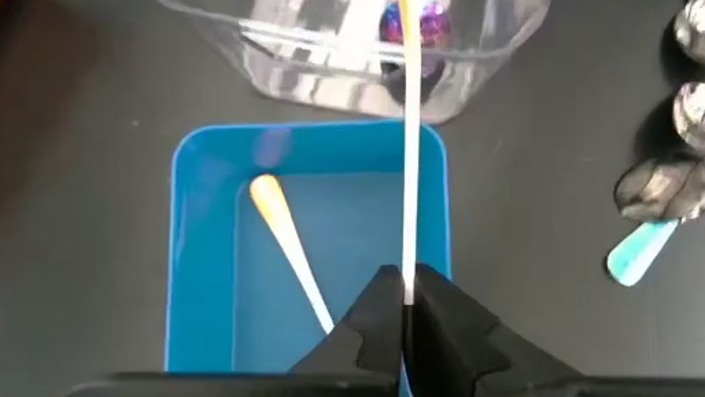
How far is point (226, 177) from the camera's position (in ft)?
0.855

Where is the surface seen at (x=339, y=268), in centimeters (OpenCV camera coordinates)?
(-0.8, 4.2, 26.7)

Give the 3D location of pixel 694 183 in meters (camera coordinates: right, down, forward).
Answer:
(0.203, -0.009, 0.257)

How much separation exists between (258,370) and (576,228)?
0.209 metres

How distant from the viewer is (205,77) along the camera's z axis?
29.4 centimetres

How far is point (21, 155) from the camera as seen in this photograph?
0.291 m

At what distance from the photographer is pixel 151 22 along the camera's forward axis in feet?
0.994

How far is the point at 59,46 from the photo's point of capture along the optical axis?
0.995ft

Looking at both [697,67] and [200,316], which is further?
[697,67]

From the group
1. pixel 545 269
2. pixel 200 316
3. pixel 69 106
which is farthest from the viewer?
pixel 69 106

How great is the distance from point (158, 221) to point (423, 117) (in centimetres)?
17.9

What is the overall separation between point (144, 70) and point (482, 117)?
0.223 metres

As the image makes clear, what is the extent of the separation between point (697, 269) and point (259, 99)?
0.289 meters

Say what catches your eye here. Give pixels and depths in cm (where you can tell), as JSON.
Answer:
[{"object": "orange-handled utensil", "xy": [412, 132]}, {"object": "small blue bin", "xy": [309, 263], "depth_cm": 26.9}]

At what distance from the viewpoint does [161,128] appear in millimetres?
290

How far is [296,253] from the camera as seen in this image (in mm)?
267

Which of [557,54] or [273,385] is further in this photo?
[557,54]

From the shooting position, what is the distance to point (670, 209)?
258 millimetres
